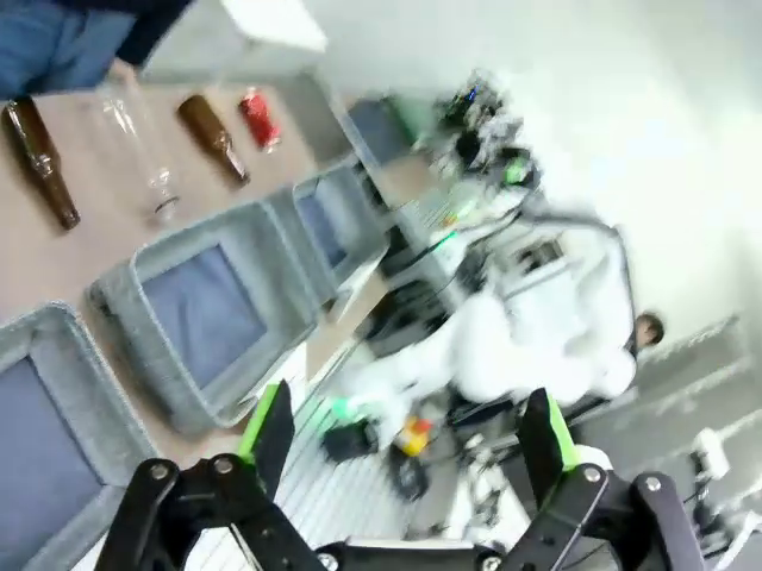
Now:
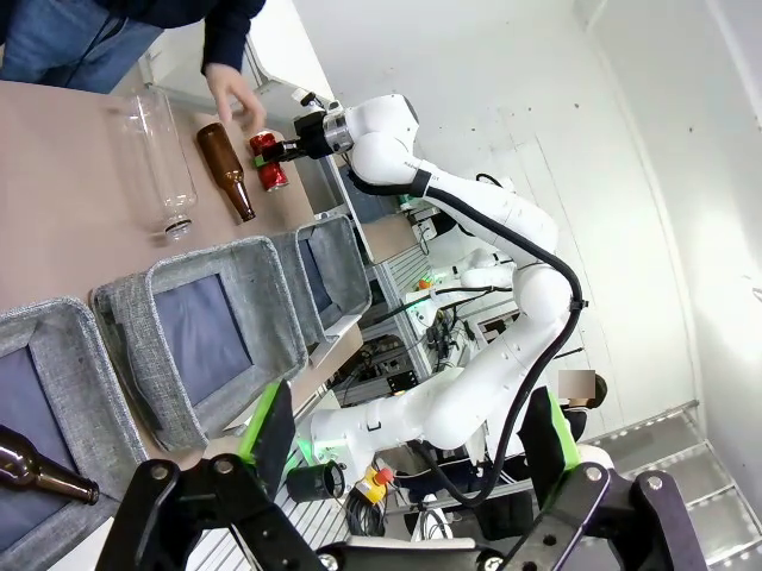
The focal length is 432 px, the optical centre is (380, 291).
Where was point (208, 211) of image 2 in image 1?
[200, 182]
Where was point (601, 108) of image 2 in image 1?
[606, 25]
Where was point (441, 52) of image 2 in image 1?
out of view
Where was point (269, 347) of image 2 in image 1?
[282, 310]
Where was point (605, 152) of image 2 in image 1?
[616, 69]
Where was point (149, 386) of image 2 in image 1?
[153, 371]
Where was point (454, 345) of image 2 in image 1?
[485, 282]
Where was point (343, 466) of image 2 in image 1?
[377, 423]
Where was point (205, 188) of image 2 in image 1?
[193, 160]
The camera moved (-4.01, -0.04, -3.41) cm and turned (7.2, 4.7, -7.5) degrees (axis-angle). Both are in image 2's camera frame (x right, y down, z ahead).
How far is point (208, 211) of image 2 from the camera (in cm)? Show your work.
Match in image 1: (200, 182)
Lens distortion: too large to triangulate
Depth ≈ 70.5 cm
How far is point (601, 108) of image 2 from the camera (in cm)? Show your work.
Match in image 1: (606, 25)
Lens distortion: too large to triangulate
Depth ≈ 278.9 cm
